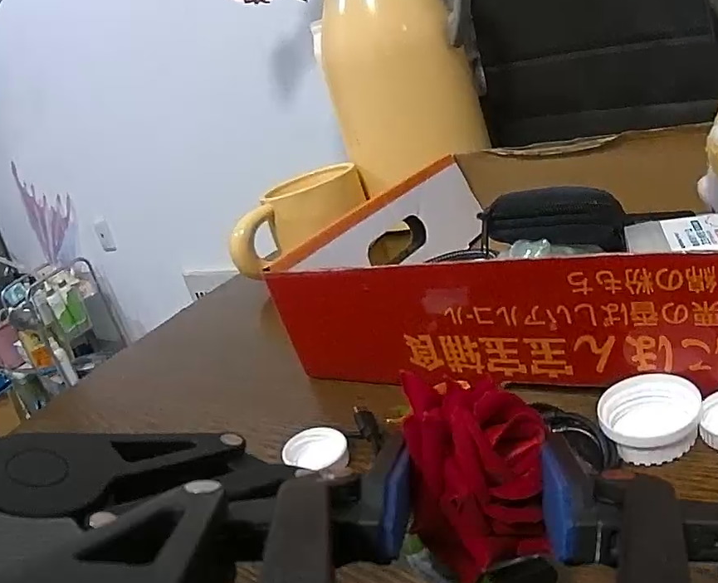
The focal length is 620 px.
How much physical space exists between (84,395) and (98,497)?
385mm

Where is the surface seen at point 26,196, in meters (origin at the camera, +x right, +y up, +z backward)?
(-1.250, 0.343, -2.032)

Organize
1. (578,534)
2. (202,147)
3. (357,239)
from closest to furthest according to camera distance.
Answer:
(578,534)
(357,239)
(202,147)

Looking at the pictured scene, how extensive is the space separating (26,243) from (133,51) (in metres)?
1.334

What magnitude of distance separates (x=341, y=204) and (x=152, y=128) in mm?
903

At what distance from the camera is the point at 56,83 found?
1.524 m

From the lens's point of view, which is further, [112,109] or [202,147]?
[112,109]

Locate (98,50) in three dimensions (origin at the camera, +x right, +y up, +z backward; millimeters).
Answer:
(-646, 565, -1308)

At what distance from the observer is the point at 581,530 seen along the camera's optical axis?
3.35 inches

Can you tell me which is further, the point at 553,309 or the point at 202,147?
the point at 202,147

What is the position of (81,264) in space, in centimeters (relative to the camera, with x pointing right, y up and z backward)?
(-88.3, 8.4, -181.3)

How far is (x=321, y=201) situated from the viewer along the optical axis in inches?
21.54

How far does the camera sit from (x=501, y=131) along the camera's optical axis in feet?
2.115

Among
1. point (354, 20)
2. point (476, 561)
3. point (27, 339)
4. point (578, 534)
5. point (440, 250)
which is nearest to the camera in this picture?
point (578, 534)

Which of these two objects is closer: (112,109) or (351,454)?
(351,454)

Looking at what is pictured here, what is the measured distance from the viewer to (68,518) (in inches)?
5.20

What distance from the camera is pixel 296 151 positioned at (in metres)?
1.034

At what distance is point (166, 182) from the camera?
1.340 m

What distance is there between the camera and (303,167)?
104.1cm

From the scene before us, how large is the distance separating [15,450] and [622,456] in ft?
0.671

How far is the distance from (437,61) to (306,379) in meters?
0.323

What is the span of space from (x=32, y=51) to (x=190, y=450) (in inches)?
72.30

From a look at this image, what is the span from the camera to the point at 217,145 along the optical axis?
1165 millimetres
